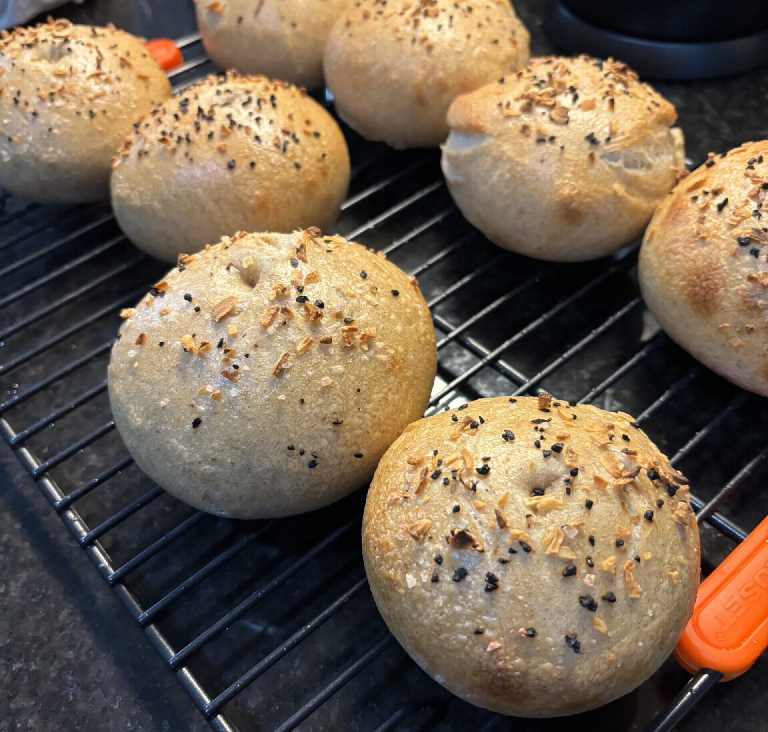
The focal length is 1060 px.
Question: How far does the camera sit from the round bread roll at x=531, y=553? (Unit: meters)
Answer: 0.279 meters

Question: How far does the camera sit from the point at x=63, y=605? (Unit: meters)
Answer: 0.338 meters

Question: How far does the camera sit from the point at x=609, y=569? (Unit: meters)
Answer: 0.278 meters

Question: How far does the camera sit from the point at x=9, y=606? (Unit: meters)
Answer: 0.337 meters

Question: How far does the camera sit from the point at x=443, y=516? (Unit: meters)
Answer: 0.291 meters

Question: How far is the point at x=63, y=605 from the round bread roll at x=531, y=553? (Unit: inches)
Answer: 6.1 inches

